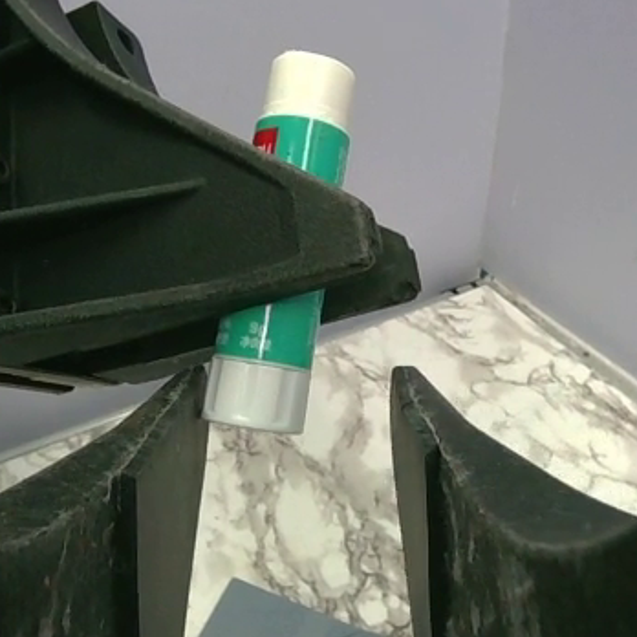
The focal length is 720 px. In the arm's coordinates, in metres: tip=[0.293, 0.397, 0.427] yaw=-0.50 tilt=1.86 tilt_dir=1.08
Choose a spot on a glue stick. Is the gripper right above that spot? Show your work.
Glue stick: at (264, 348)
Going straight down, the gripper lands at: (301, 384)
Gap right in the image ≈ -0.006 m
Gap up in the image ≈ -0.010 m (as if seen from straight overhead; perspective puts the point's pixel above the landing spot)
Image right, in the arm's axes = (cos(yaw), sin(yaw)) = (cos(-0.50), sin(-0.50)) = (0.878, -0.479)
Image up, in the arm's axes = (-sin(yaw), cos(yaw)) = (0.479, 0.878)
Move = gap right · image right + gap up · image up = -0.006 · (0.878, -0.479) + (-0.010) · (0.479, 0.878) = (-0.010, -0.006) m
Target = tip + move = (0.293, 0.397) + (-0.010, -0.006) = (0.283, 0.391) m
Length of the move = √((-0.010)² + (-0.006)²) = 0.012 m
Lined up (within 0.02 m)? 0.012 < 0.02, so yes
